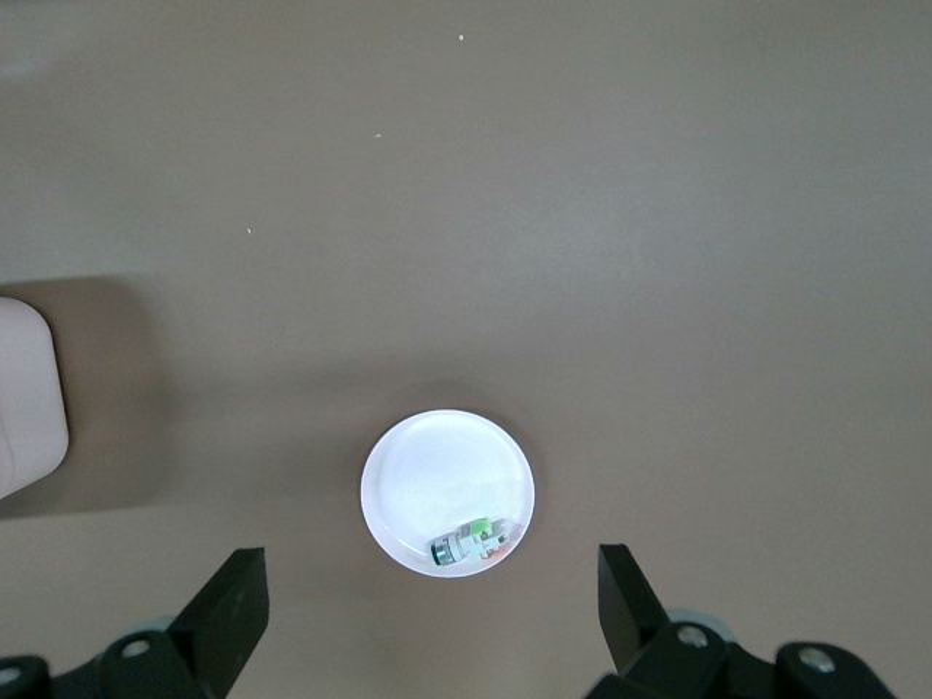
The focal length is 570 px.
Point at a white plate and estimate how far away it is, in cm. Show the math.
Location: (439, 482)
Opposite edges: (386, 432), (508, 554)
Apparent span = sqrt((508 - 386)^2 + (554 - 432)^2) = 173 px
Actual span ≈ 18.0 cm
Depth = focal length * actual span / apparent span = 570 * 18.0 / 173 = 59.3 cm
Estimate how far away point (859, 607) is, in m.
0.613
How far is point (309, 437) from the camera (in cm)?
60.8
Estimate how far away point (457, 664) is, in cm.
63.2
